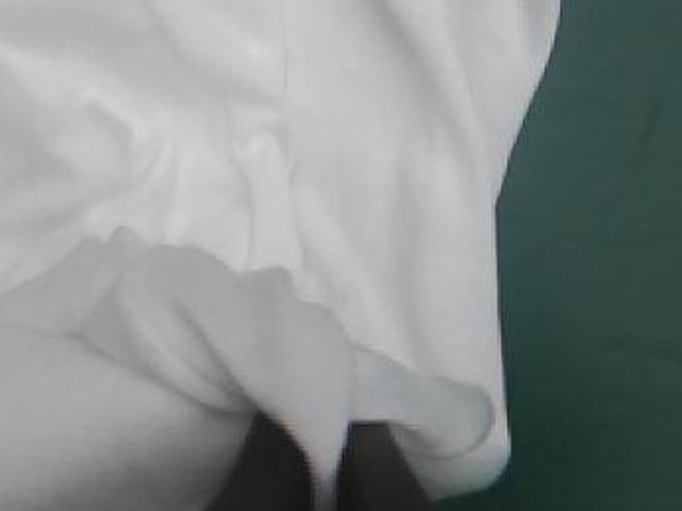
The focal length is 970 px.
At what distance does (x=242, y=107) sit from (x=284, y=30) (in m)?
0.021

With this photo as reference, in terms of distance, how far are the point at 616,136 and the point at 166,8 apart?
0.106 meters

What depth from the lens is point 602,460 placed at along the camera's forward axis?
0.219 m

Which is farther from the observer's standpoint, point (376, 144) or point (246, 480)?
point (376, 144)

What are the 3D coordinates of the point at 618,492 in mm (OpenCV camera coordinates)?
(61, 52, 218)

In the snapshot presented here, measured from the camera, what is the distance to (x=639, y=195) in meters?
0.221

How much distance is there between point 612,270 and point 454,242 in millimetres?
38

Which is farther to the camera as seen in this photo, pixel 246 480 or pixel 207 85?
pixel 207 85

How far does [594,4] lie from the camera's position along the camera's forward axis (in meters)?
0.224

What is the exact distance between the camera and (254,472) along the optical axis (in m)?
0.101

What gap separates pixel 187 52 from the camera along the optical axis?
0.708 ft

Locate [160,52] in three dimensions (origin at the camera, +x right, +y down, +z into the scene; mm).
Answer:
(-41, -46, 217)

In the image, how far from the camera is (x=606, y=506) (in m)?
0.218

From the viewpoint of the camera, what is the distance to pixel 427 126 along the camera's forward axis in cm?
21.6

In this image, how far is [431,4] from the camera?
8.55 inches

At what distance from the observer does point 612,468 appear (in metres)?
0.218

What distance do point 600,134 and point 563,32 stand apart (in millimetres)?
25

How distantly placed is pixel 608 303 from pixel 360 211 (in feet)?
0.195

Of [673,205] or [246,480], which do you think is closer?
[246,480]

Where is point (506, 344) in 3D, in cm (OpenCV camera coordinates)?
(3.7, 2.0, 22.2)
